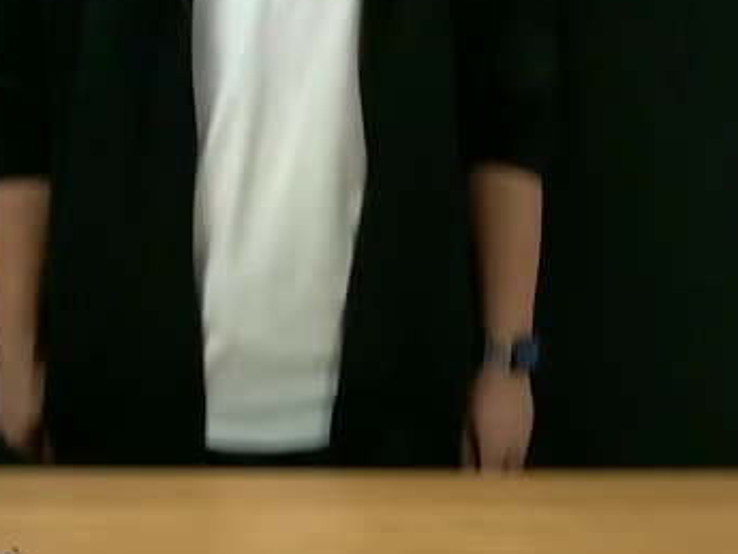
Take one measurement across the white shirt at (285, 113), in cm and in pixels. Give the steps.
Actual size ≈ 13.1 cm
Opposite edges: (197, 116), (360, 111)
Size in pixels = √((360 - 197)² + (116 - 111)²) = 163 px
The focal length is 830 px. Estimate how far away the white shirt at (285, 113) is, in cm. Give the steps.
Distance from the camera = focal length × actual size / size in pixels = 830 × 13.1 / 163 = 66.7 cm
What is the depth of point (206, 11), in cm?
65.0
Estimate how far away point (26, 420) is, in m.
0.763
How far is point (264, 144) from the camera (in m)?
0.680
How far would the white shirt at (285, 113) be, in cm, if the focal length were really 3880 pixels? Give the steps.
Distance from the camera = focal length × actual size / size in pixels = 3880 × 13.1 / 163 = 311.8 cm
